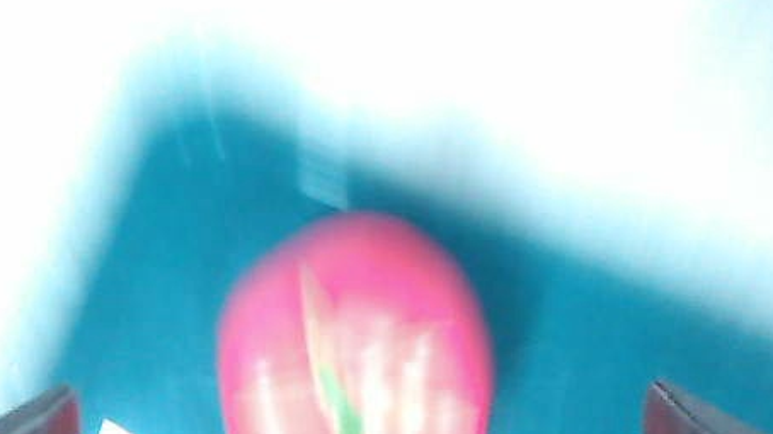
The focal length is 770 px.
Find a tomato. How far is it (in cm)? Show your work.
Pixel: (358, 399)
Edge pixels: (223, 423), (493, 385)
Span in the image = √((493 - 223)² + (423 - 385)²) = 273 px
Actual span ≈ 7.4 cm
Depth = focal length · actual span / span in the image = 770 · 7.4 / 273 = 20.9 cm
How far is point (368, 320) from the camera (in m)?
0.20
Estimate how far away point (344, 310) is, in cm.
20.4
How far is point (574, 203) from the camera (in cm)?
25.4
